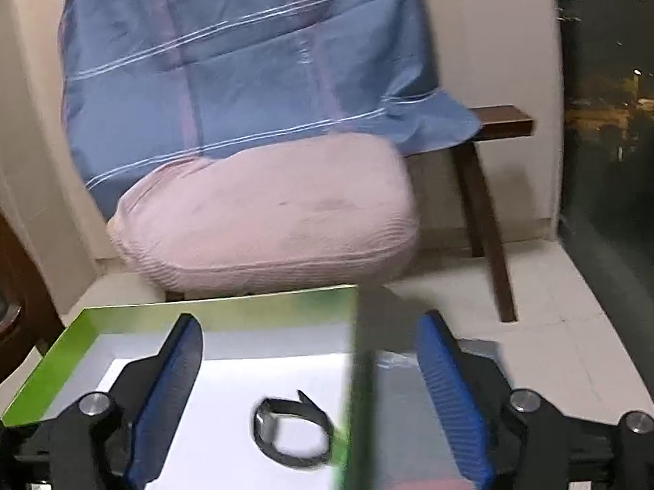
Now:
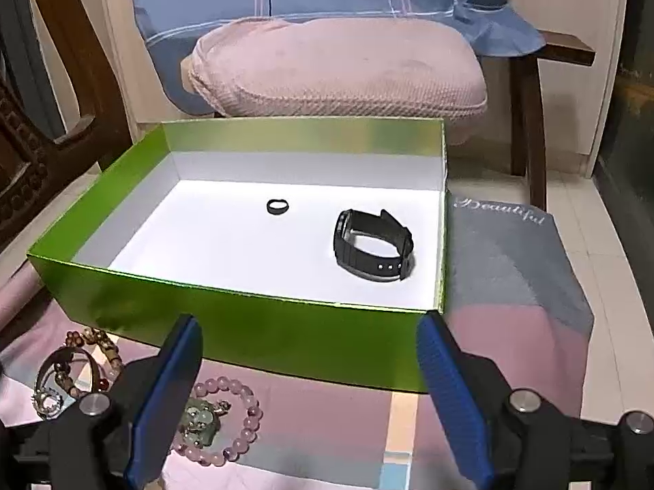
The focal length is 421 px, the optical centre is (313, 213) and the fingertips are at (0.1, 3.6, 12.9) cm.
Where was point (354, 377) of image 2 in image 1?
out of view
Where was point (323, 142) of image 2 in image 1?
[239, 320]
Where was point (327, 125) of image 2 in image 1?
[239, 303]
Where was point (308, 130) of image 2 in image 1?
[222, 310]
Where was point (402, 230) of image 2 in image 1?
[319, 413]
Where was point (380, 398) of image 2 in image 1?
out of view
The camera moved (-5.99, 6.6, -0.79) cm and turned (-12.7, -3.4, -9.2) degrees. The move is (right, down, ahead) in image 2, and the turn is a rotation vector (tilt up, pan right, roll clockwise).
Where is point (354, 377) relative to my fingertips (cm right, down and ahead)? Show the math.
Match in image 1: out of view, so can't triangulate
Estimated depth ~ 22.2 cm
Right of the camera ~ 2.3 cm
Down from the camera ~ 9.2 cm
From the fingertips = (right, down, depth) - fingertips = (2.3, 9.2, 22.2) - (0.1, 3.6, 12.9) = (2.2, 5.6, 9.3) cm
Between the fingers? no
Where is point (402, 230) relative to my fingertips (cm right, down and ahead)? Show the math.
Match in image 1: (319, 413)
Lens distortion: large, but it mostly cancels out here
Without the rotation = (319, 413) rotated by (12.7, 3.4, 9.2) degrees = (320, 309)
Disparity in x = 320 - 402 = -82 px
Pixels from centre = 320 - 313 = 7 px
Depth = (focal length * move right - pixels from centre * move ahead) / disparity = (421 * (-5.99) - 7 * (-0.79)) / (-82) = (-2521.79 - (-5.53)) / (-82) = -2516.26 / (-82) = 30.7 cm
Right of the camera = (x - centre x) * depth / focal length = (402 - 313) * 30.7 / 421 = 6.5 cm
Down from the camera = (y - centre y) * depth / focal length = (230 - 213) * 30.7 / 421 = 1.2 cm
From the fingertips = (right, down, depth) - fingertips = (6.5, 1.2, 30.7) - (0.1, 3.6, 12.9) = (6.4, -2.4, 17.8) cm
Between the fingers? no
